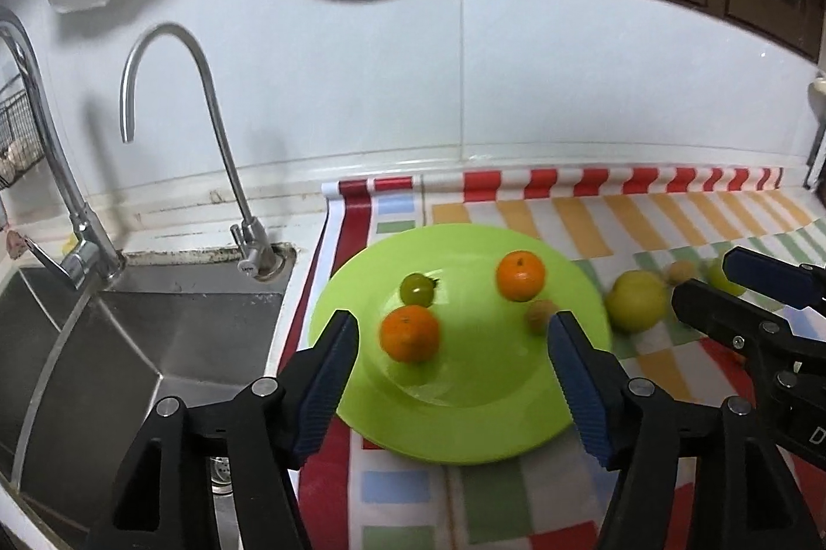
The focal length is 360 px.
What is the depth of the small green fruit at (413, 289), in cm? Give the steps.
Actual size ≈ 2.8 cm
Edge pixels: (399, 287), (435, 292)
Size in pixels = √((435 − 399)² + (292 − 287)²) = 36 px
Distance from the camera = focal length × actual size / size in pixels = 360 × 2.8 / 36 = 28.0 cm
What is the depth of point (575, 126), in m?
0.396
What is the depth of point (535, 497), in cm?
16.2
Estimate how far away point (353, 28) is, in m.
0.306
